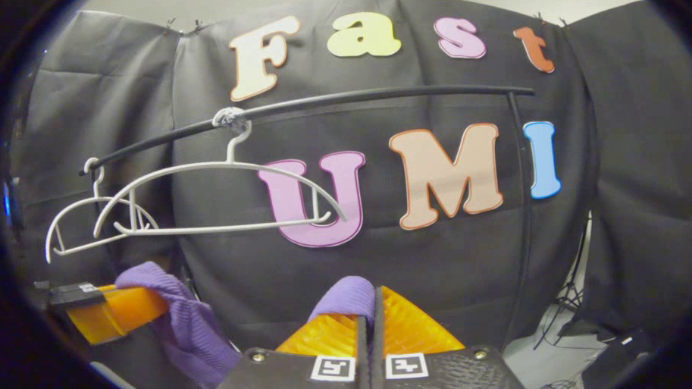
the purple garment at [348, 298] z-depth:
12 centimeters
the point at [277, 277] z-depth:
69 centimeters
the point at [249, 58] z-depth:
65 centimeters
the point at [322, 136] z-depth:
66 centimeters
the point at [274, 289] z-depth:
70 centimeters
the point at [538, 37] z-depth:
59 centimeters
